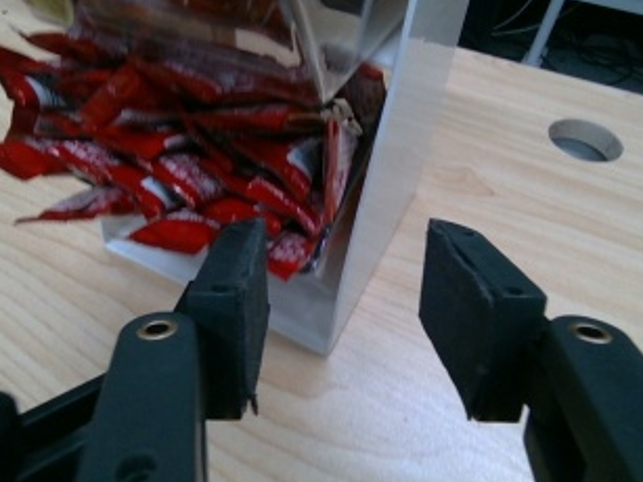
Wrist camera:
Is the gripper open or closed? The gripper is open, with a gap between its two jaws.
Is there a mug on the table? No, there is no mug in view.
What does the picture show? A black two-jaw gripper is held over a light wooden table, in front of a clear and white container filled with small red packets.
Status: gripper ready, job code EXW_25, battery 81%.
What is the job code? EXW_25
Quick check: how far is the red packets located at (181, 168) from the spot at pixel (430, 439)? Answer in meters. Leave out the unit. 0.146
